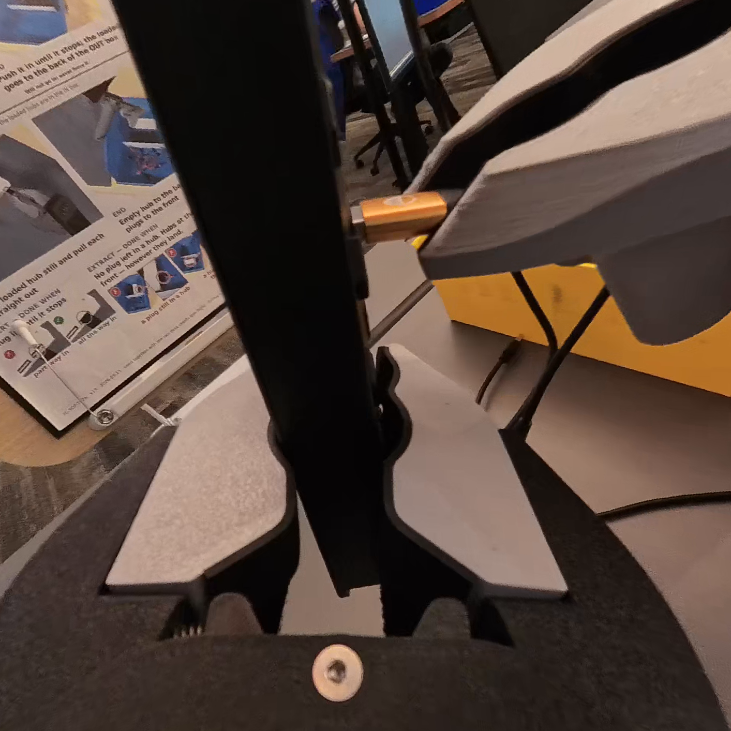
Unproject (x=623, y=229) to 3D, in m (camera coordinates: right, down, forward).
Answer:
(0.042, -0.022, 0.073)

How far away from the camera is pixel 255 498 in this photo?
7.4 centimetres

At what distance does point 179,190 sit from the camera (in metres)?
0.357

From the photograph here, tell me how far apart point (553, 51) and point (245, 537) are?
122mm

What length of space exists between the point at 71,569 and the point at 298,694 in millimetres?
41

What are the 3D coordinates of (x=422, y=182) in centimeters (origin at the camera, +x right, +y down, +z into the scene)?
(1.2, -4.2, 9.9)

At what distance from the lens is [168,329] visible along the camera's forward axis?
347 millimetres

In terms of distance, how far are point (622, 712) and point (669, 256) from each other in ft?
0.251

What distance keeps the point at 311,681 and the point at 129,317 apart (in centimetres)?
35.4

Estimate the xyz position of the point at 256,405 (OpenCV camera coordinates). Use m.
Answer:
(-0.027, 0.010, 0.098)

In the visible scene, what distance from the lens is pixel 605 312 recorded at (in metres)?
0.318

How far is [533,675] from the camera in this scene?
4.9cm

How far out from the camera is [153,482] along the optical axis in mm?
76

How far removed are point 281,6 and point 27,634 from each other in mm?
83

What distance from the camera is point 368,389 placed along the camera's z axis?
80 mm

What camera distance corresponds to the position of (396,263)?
2.031ft

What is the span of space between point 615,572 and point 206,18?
3.63 inches

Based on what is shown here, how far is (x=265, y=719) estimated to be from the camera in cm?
4.3
